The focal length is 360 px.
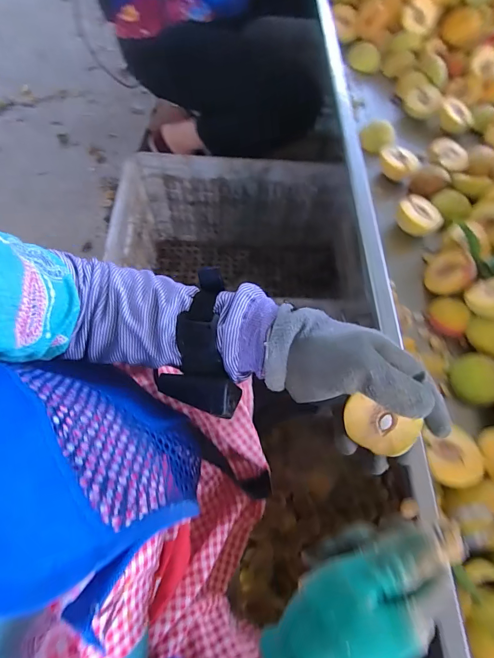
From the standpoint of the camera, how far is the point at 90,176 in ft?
3.655

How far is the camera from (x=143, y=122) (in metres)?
1.226

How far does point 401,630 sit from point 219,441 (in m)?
0.240

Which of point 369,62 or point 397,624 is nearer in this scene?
point 397,624

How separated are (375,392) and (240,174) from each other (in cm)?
68.3

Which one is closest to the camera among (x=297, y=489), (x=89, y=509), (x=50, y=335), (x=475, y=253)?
(x=89, y=509)

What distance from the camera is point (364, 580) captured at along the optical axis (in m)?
0.214

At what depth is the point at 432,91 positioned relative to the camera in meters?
0.645

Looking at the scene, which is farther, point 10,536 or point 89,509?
point 89,509

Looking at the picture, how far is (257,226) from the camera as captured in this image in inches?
37.41

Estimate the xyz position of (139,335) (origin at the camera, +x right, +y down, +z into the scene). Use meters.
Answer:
(-0.090, 0.005, 0.305)

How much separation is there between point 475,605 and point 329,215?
0.810m

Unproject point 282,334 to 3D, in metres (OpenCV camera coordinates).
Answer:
(0.026, 0.004, 0.266)

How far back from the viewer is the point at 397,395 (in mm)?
253

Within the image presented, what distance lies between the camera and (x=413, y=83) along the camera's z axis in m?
0.685

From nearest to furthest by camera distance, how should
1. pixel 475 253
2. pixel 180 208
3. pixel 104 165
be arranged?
pixel 475 253 → pixel 180 208 → pixel 104 165

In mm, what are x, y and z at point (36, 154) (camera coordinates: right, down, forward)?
(-679, -563, 1165)

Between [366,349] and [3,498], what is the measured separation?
22.1 cm

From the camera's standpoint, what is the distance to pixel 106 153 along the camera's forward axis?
1.157 meters

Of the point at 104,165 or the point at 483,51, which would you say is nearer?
the point at 483,51

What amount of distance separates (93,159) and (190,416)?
1.073 meters

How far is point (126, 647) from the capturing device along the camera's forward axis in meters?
0.220

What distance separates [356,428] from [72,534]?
20.8 centimetres
